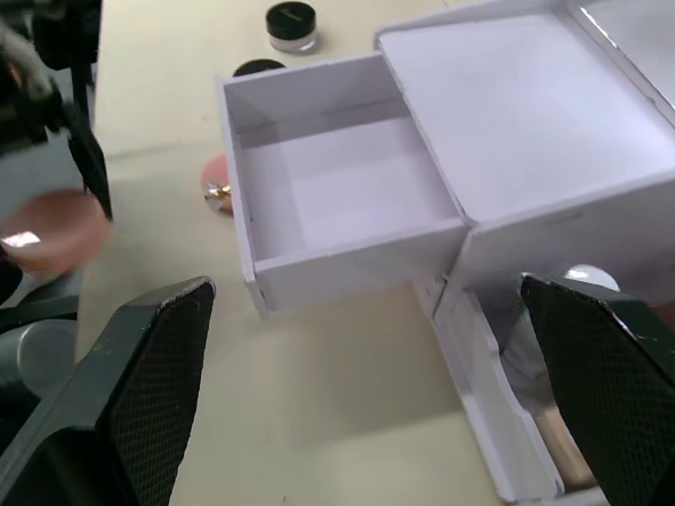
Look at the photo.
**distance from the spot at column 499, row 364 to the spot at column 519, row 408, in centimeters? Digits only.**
2.3

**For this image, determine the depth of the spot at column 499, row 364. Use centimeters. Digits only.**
23.4

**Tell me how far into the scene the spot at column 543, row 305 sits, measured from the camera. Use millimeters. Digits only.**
97

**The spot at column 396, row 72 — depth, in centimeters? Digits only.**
26.1

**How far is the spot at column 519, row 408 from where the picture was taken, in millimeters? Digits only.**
219

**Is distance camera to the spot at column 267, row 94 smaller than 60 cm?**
Yes

